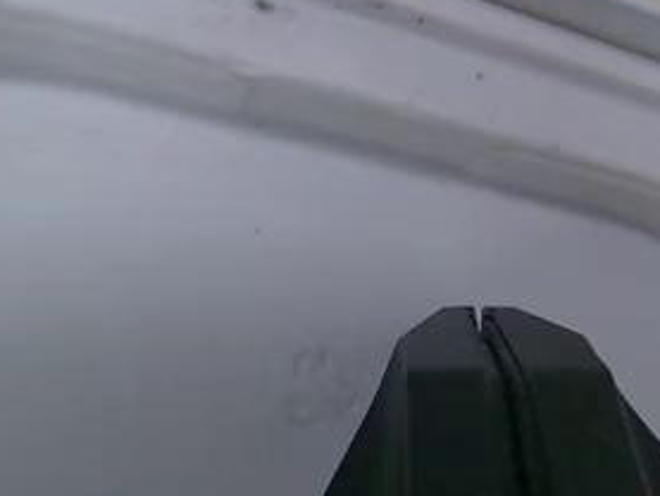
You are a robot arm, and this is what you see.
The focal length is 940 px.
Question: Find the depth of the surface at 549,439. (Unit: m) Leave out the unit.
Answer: 0.067

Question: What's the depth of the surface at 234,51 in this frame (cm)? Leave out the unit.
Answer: 10.2

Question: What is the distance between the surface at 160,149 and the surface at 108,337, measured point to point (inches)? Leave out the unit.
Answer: 0.8

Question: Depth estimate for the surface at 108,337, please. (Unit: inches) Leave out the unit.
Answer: 3.7

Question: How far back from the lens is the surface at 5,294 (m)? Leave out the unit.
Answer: 0.091

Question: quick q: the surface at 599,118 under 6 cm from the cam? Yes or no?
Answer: No.

